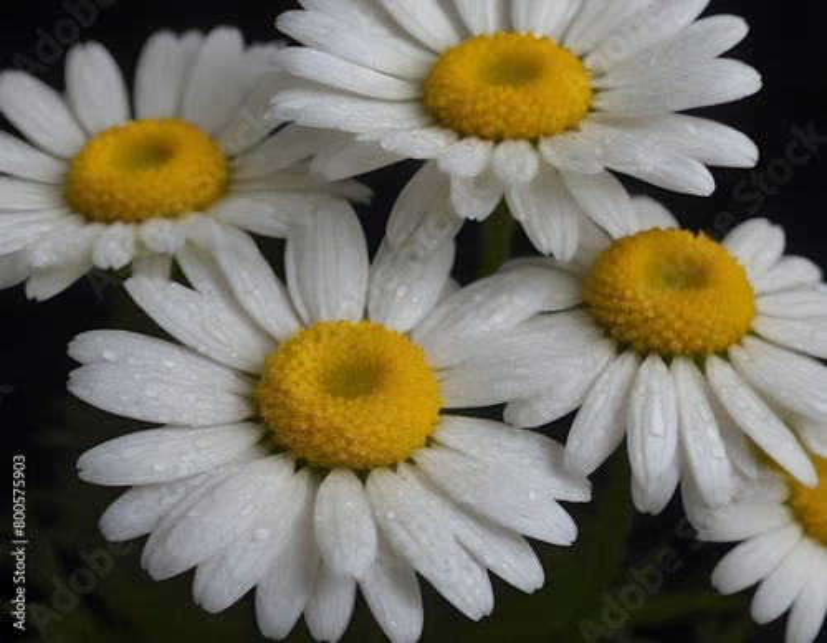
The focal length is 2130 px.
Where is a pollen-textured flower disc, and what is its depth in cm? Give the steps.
Pixel: (349, 395)
Edges: (258, 385), (440, 404)
Size in pixels = sqrt((440 - 258)**2 + (404 - 385)**2) = 183 px
Real size ~ 1.5 cm
Distance from the camera = focal length * real size / size in pixels = 2130 * 1.5 / 183 = 17.5 cm
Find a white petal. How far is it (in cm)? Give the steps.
Pixel: (156, 395)
Edges: (70, 381), (253, 414)
Size in pixels = sqrt((253 - 70)**2 + (414 - 381)**2) = 186 px
Real size ~ 1.5 cm
Distance from the camera = focal length * real size / size in pixels = 2130 * 1.5 / 186 = 17.2 cm
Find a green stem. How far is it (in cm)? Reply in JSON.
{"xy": [495, 240], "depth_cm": 19.2}
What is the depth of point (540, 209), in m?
0.18
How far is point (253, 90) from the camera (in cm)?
20.1
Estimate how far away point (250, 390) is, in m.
0.18
